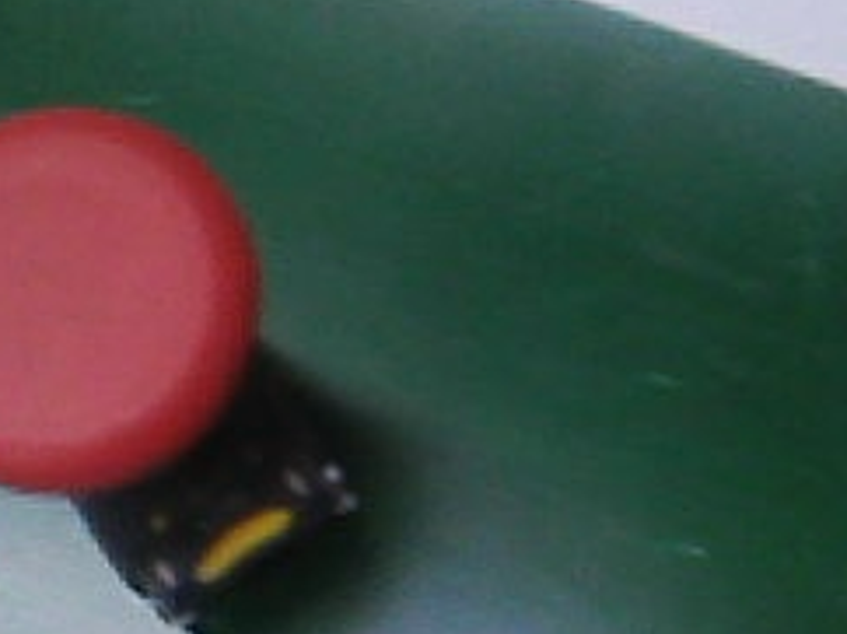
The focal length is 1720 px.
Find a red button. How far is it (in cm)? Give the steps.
Pixel: (71, 267)
Opposite edges: (64, 110), (64, 488)
Size in the image = 488 - 110 = 378 px
Real size: about 3.6 cm
Distance = focal length * real size / size in the image = 1720 * 3.6 / 378 = 16.4 cm
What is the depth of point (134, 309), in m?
0.157
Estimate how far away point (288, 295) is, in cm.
23.7
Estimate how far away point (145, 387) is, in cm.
15.5
